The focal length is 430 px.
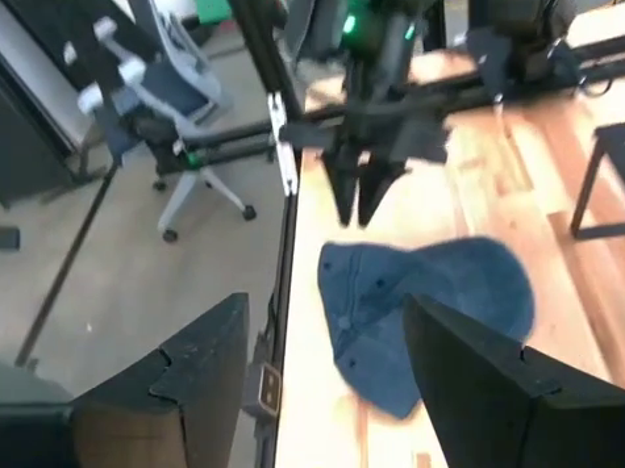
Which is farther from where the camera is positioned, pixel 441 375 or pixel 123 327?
pixel 123 327

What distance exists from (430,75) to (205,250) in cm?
144.7

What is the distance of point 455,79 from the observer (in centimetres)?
69.6

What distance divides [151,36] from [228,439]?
66.24 inches

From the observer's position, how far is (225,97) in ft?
5.69

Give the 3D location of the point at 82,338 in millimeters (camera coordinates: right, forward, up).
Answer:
(-1049, 1885, -477)

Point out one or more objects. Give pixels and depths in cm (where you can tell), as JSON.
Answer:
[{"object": "hat", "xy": [458, 278], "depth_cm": 45.5}, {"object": "office chair", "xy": [173, 109]}]

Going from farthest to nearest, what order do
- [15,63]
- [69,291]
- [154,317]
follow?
1. [15,63]
2. [69,291]
3. [154,317]

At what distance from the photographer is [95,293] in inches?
80.64

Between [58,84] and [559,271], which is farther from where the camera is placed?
[58,84]

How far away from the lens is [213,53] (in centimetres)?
325.3

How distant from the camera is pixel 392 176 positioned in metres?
0.45

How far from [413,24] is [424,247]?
245 mm

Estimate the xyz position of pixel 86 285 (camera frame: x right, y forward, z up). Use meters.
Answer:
(-1.151, 2.108, -0.265)

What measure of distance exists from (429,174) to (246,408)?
1.300ft

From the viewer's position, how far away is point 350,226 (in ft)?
1.96

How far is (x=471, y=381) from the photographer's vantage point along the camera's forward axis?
0.247 feet

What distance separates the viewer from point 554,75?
628 mm
